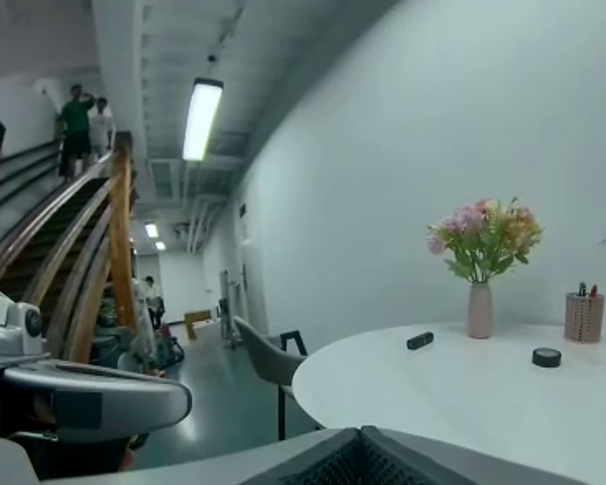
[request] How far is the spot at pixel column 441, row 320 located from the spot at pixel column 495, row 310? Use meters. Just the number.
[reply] 0.21
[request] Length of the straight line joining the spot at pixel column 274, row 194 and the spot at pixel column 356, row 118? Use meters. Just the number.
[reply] 1.22
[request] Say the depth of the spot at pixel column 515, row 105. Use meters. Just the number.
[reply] 0.56
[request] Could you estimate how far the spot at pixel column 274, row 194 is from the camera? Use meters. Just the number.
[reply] 2.36
